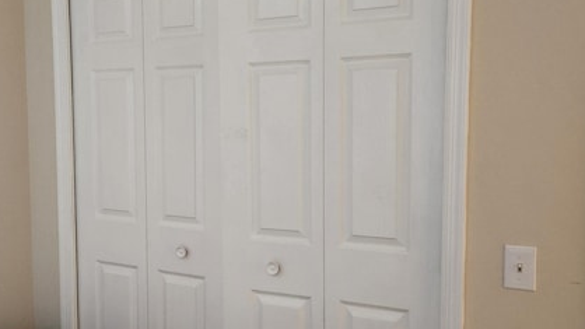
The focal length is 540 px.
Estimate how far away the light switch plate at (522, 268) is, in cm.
152.2
